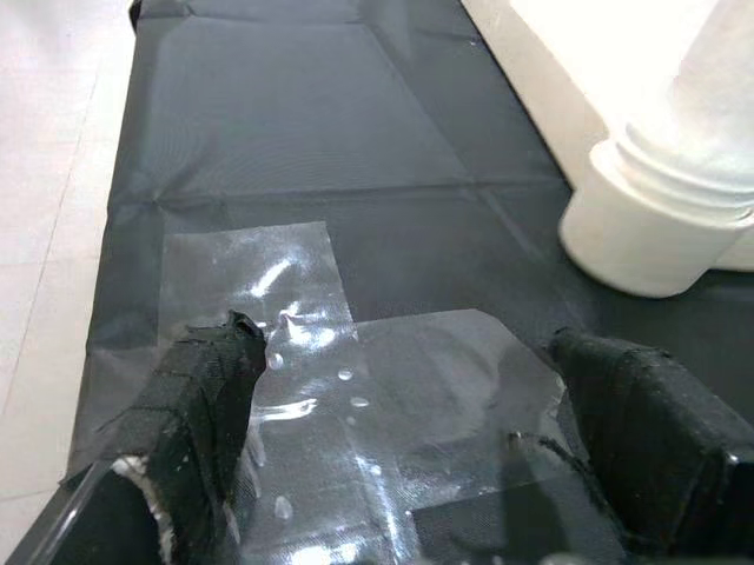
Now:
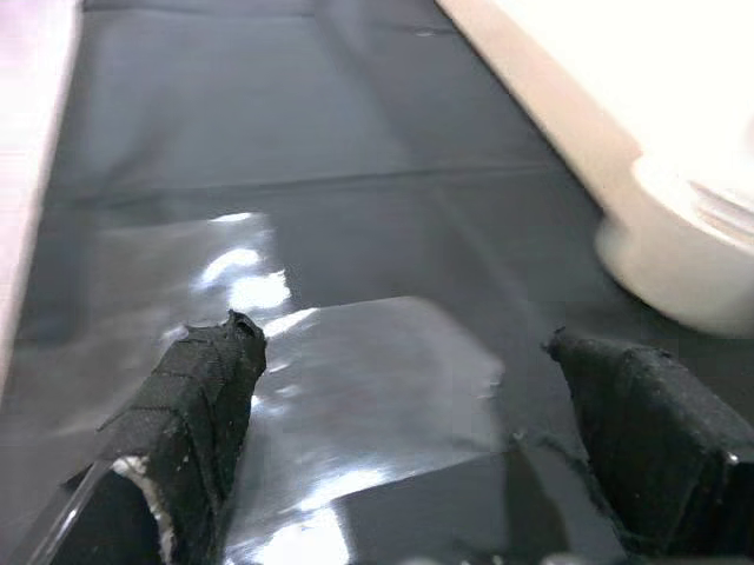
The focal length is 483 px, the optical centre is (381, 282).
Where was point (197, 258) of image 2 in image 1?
[255, 265]
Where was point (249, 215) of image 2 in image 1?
[304, 223]
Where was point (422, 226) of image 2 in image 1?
[473, 238]
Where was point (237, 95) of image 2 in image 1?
[289, 102]
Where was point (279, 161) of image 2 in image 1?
[332, 170]
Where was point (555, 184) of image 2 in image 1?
hidden
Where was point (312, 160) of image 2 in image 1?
[364, 169]
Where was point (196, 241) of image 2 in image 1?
[254, 248]
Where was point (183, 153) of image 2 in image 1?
[239, 160]
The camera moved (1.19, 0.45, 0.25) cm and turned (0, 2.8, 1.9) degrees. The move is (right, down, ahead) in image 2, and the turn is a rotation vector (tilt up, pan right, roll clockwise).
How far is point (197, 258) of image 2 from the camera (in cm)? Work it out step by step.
Same point in image 1: (255, 265)
Lens distortion: small
Without the rotation = (255, 265) rotated by (0, -2.8, -1.9) degrees = (229, 269)
Shift in x = 229 − 197 = 32 px
Pixels from centre = 229 − 381 = -152 px
Depth = (focal length × move right − pixels from centre × move ahead) ÷ shift = (483 × 1.19 − (-152) × 0.25) ÷ 32 = (574.77 − (-38)) ÷ 32 = 612.77 ÷ 32 = 19.1 cm
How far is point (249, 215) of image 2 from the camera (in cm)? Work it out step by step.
Same point in image 1: (304, 223)
Lens distortion: small
Without the rotation = (304, 223) rotated by (0, -2.8, -1.9) degrees = (278, 225)
Shift in x = 278 − 249 = 29 px
Pixels from centre = 278 − 381 = -103 px
Depth = (focal length × move right − pixels from centre × move ahead) ÷ shift = (483 × 1.19 − (-103) × 0.25) ÷ 29 = (574.77 − (-25.75)) ÷ 29 = 600.52 ÷ 29 = 20.7 cm
